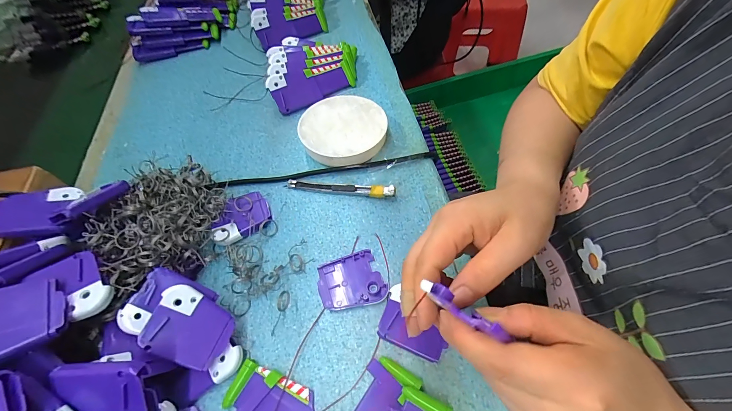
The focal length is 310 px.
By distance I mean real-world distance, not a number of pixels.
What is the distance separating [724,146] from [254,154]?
0.410 metres

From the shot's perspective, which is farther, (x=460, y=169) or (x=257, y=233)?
(x=460, y=169)

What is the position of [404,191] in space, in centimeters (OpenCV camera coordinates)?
(4.3, -1.7, 35.4)

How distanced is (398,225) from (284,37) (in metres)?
0.368

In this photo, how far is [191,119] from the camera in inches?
17.13

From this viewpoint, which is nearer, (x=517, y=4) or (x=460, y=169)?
(x=460, y=169)

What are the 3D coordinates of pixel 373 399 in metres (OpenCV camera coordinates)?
(0.006, 0.152, 0.243)

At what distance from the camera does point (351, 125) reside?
377 millimetres

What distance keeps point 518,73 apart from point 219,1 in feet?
2.388

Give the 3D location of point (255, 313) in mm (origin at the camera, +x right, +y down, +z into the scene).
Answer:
(-104, 102, 292)

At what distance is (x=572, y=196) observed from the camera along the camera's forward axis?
0.859 feet

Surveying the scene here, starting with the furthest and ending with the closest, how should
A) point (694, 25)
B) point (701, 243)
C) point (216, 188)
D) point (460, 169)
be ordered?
point (460, 169), point (216, 188), point (694, 25), point (701, 243)

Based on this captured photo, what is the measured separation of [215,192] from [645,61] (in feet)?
1.348

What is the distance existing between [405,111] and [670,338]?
0.341 meters

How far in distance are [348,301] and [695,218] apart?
9.61 inches

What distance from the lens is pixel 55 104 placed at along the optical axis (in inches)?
18.69

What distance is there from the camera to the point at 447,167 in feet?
2.263

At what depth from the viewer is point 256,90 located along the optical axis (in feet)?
1.511

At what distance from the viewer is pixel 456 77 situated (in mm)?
799

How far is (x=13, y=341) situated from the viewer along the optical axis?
0.639 ft

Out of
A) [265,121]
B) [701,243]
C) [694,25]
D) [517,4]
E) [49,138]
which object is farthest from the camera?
[517,4]

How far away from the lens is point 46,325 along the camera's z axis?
204 millimetres

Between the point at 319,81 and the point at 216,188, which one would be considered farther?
the point at 319,81
